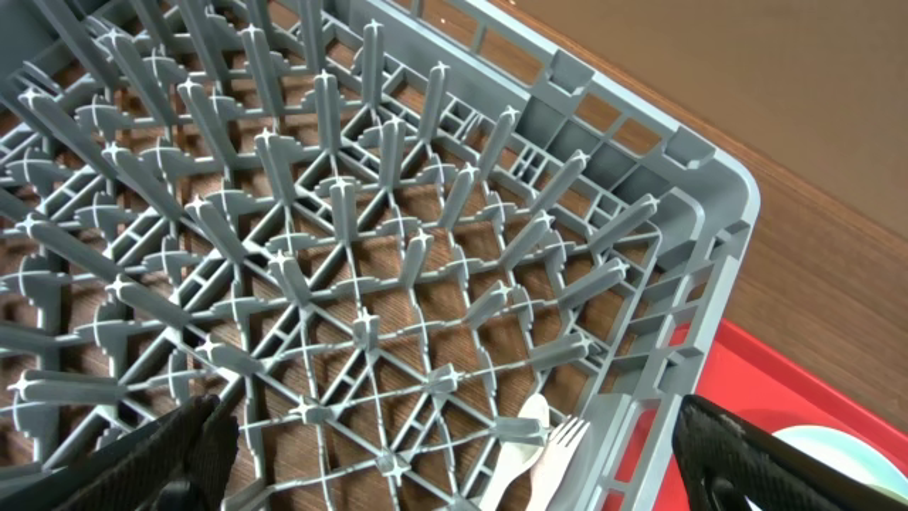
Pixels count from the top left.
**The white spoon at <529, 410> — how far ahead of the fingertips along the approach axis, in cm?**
The white spoon at <529, 410>: 15.7 cm.

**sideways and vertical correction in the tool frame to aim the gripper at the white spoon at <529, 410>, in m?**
Shift 0.051 m right and 0.150 m down.

